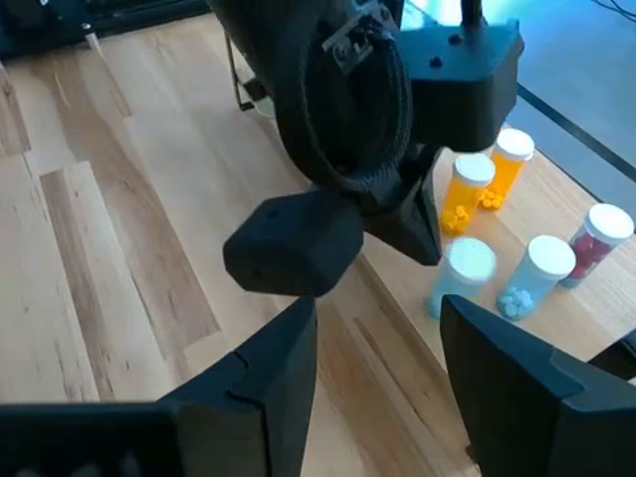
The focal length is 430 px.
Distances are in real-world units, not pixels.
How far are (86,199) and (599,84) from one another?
2.306 m

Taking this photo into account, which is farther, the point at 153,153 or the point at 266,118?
the point at 266,118

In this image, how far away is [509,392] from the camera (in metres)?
0.069

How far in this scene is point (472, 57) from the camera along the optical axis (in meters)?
0.182

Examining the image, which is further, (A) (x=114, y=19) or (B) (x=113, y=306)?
(A) (x=114, y=19)

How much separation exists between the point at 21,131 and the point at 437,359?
1.503ft

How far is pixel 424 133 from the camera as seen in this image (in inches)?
7.87

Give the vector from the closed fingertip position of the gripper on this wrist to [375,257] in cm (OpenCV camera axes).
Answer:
(2.4, -0.5, 19.8)

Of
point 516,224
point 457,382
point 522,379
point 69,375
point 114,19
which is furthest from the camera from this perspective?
point 114,19

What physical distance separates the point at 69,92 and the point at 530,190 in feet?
1.615

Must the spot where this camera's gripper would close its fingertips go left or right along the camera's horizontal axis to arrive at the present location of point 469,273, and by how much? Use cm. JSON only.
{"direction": "right", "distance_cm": 6.4}

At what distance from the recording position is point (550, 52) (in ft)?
6.942

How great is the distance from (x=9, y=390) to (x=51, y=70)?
0.385 meters

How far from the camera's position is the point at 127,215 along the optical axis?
0.388 metres

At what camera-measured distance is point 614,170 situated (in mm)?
1615

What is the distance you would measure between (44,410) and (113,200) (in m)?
0.399

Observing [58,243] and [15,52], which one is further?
[15,52]

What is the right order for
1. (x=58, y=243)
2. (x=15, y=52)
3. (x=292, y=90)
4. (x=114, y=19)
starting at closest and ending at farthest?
(x=292, y=90), (x=58, y=243), (x=15, y=52), (x=114, y=19)

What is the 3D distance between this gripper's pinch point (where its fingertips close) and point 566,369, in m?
0.049

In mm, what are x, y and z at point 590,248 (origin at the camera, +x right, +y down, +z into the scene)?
(169, 6, 254)

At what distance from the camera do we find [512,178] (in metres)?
0.303

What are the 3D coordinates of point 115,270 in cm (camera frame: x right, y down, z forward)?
(-16.1, 2.6, 35.3)

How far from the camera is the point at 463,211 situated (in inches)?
11.77

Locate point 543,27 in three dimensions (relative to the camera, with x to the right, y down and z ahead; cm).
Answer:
(124.4, -116.4, 227.3)

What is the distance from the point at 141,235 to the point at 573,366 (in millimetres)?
365

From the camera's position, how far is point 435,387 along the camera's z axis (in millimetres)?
297

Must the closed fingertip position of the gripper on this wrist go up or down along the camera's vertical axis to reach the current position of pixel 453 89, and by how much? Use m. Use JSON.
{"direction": "up", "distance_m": 0.082}
